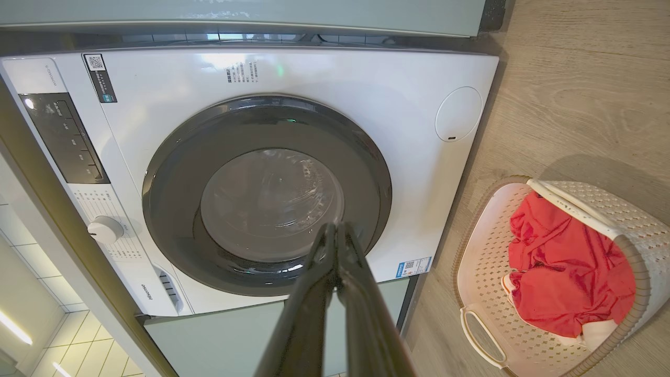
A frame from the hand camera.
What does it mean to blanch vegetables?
Boil briefly, then cool in ice water
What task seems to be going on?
Doing laundry
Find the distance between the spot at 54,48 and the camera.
14 inches
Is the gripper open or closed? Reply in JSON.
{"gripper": "closed"}
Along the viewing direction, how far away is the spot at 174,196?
18 inches
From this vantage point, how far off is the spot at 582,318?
14 inches
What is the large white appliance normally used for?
It is used for washing clothes and other fabrics.
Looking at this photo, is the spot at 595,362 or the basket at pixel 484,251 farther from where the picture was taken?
The basket at pixel 484,251
